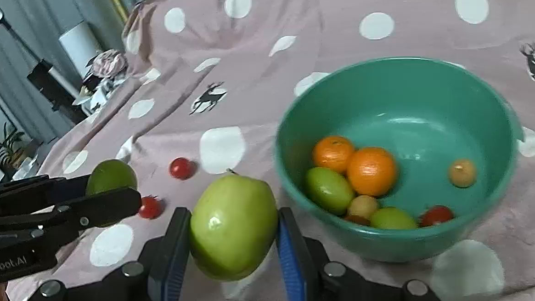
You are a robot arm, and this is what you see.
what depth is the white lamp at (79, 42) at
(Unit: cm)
113cm
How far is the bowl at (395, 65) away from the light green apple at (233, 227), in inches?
10in
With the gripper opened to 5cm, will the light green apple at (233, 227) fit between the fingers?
yep
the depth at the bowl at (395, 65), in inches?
10in
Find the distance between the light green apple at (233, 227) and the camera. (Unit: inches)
4in
